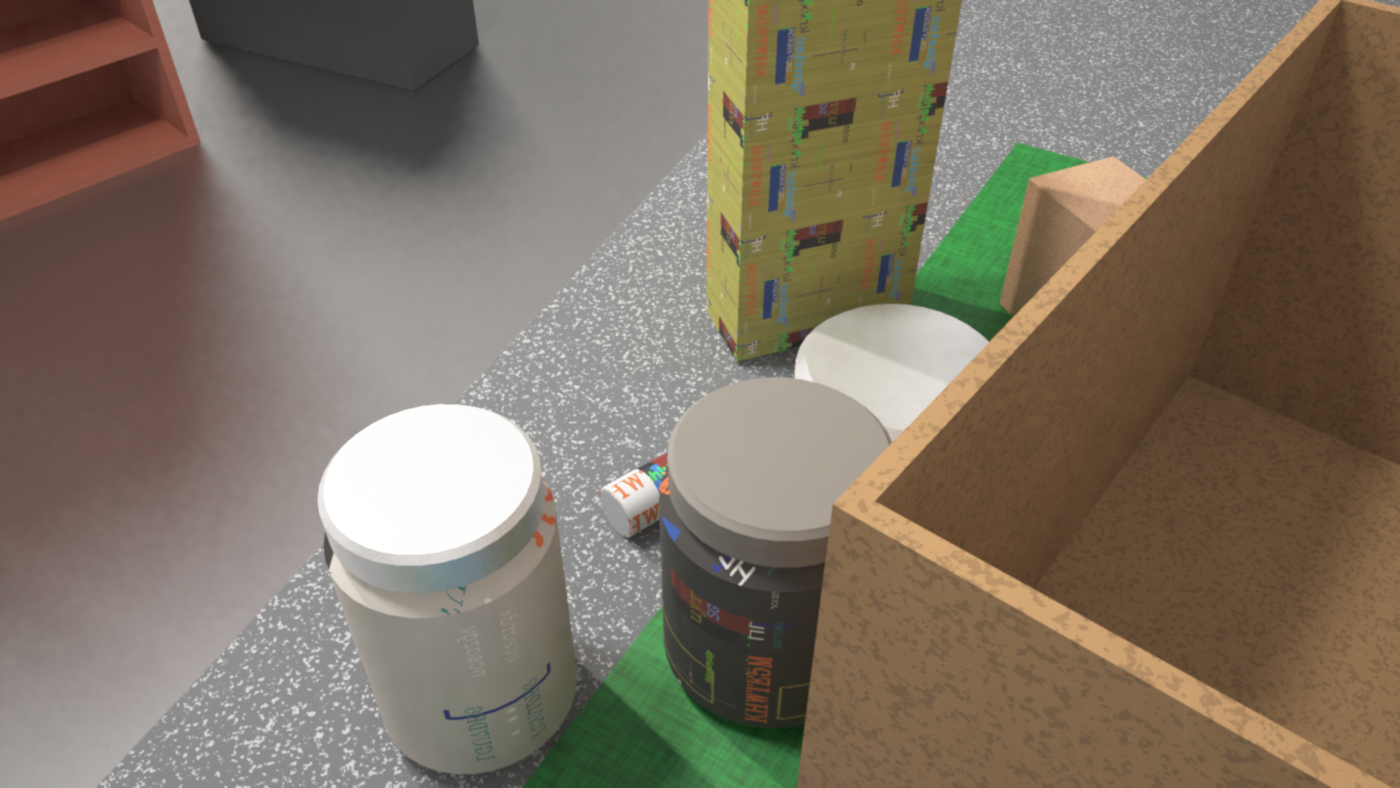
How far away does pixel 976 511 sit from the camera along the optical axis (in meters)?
0.266

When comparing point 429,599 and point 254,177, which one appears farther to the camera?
point 254,177

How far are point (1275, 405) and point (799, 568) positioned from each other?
269 mm

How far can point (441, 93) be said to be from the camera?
200.6 centimetres

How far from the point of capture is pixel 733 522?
29.2cm

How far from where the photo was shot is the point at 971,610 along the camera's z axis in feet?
0.617

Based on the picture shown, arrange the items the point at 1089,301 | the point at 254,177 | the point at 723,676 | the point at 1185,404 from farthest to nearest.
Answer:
the point at 254,177 > the point at 1185,404 > the point at 723,676 > the point at 1089,301

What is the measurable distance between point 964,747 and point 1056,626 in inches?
1.81

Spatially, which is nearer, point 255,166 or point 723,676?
point 723,676

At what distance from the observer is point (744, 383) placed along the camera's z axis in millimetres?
332

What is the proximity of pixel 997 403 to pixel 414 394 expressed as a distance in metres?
1.240

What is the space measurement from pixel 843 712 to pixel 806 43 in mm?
253

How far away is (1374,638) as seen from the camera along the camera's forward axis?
1.232ft

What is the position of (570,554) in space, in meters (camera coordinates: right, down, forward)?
(-0.048, 0.060, 0.408)

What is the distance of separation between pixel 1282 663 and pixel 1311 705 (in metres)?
0.016

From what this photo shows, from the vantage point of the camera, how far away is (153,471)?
1.298 metres

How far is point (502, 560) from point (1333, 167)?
0.325 meters

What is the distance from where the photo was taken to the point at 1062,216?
0.459 metres

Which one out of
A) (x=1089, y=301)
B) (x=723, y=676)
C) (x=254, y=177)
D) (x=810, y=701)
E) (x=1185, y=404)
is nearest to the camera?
(x=810, y=701)

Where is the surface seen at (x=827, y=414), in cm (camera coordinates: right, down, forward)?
(3.8, 0.6, 32.2)

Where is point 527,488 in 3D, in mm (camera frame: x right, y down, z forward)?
(-45, 25, 287)

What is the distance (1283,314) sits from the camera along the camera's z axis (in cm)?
43.5
